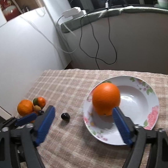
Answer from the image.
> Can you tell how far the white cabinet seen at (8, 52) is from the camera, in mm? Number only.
338
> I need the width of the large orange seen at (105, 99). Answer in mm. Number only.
62
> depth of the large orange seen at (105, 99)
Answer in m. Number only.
0.175
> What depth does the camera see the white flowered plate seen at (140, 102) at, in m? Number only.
0.188
